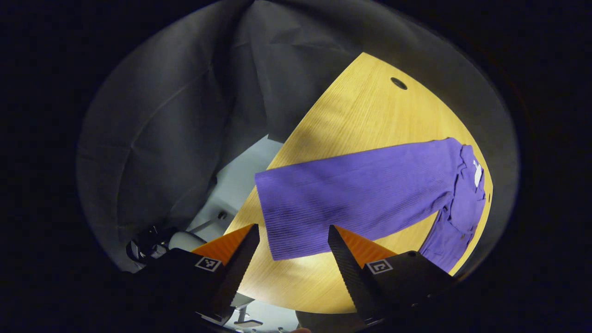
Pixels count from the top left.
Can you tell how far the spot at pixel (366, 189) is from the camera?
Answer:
17.7 centimeters
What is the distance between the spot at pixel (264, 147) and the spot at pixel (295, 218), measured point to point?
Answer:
90.3 centimeters
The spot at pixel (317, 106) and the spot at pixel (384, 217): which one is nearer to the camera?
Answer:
The spot at pixel (384, 217)
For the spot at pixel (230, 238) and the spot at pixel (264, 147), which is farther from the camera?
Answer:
The spot at pixel (264, 147)
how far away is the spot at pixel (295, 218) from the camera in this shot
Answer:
16.1 centimeters
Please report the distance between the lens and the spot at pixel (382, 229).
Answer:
16.1 centimeters
